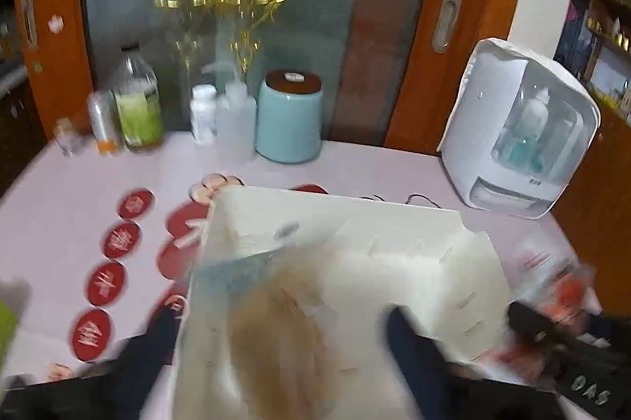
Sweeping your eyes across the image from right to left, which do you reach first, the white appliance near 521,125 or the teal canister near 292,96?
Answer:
the white appliance
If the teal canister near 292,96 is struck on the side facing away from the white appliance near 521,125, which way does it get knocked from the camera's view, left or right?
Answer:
right
